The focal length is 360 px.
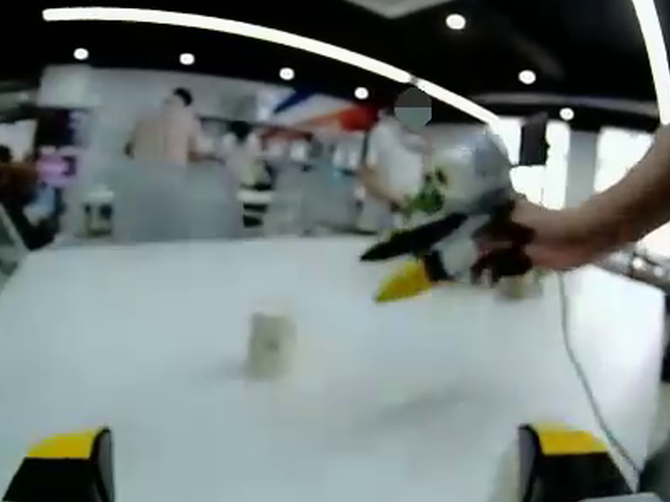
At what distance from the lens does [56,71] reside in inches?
129.74

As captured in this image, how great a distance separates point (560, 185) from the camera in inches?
180.77

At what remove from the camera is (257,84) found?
498.7 centimetres

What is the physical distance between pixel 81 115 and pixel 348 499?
314.6 centimetres

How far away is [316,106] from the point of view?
217.76 inches

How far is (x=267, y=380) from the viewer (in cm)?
39.0

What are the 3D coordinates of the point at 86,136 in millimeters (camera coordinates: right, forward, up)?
(-2016, 2326, 996)

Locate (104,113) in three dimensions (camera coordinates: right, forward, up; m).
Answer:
(-3.034, 3.838, 1.935)

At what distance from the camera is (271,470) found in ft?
0.825

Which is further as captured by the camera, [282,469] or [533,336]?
[533,336]

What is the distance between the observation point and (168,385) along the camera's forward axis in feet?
1.125

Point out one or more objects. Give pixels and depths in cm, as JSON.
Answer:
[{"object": "white table", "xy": [153, 422], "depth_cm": 27.9}, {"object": "white paper cup", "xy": [271, 343], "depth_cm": 38.3}]

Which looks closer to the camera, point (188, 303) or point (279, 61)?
point (188, 303)

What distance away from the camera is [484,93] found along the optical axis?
4748 millimetres

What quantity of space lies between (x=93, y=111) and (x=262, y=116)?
305.7 centimetres

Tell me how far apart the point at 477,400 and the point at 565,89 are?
5.001 metres

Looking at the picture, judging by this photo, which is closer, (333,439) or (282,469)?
(282,469)

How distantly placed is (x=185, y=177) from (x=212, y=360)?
0.858m
